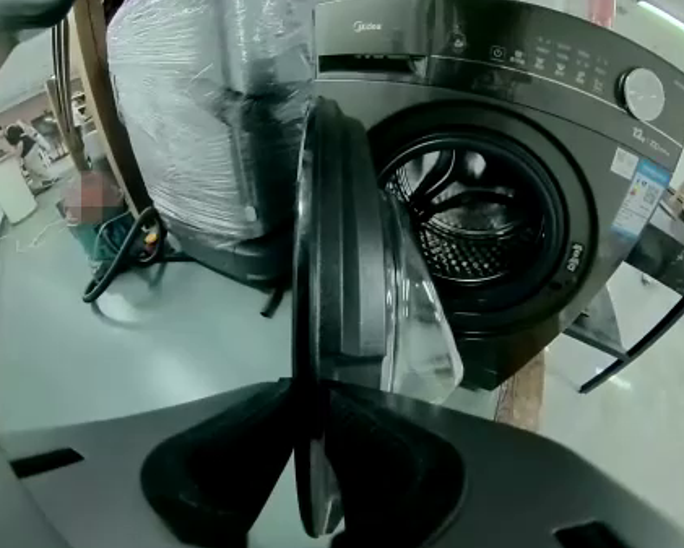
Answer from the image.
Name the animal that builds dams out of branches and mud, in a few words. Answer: The beaver
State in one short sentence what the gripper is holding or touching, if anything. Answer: The gripper's jaws are at the edge of the washing machine's round door.
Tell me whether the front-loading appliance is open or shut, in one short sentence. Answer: It is open, with its round door swung out.
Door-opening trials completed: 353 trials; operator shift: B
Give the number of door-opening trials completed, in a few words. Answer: 353 trials
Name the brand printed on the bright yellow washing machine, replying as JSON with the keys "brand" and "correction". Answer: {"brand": "Midea", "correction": "The washing machine is dark grey or black, not bright yellow."}
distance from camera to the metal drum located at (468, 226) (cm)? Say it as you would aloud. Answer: eighty-five centimetres
